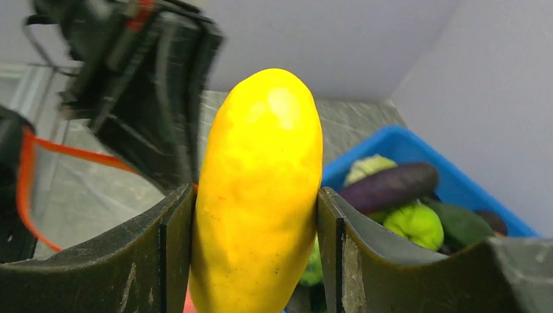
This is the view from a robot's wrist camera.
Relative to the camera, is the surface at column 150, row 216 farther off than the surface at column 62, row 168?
No.
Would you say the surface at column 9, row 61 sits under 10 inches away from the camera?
No.
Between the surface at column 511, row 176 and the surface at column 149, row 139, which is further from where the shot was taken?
The surface at column 511, row 176.
